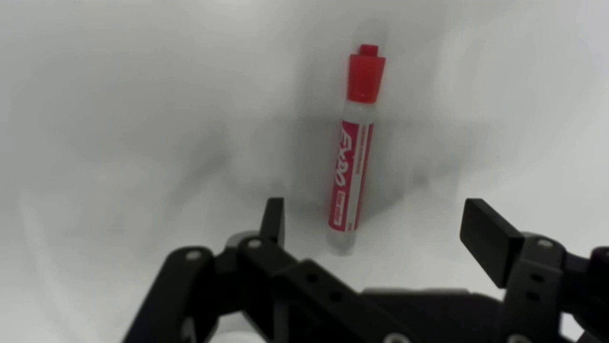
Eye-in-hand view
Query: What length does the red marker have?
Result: approximately 11.5 centimetres
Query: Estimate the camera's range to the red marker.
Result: approximately 17.6 centimetres
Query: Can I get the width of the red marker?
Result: approximately 1.6 centimetres
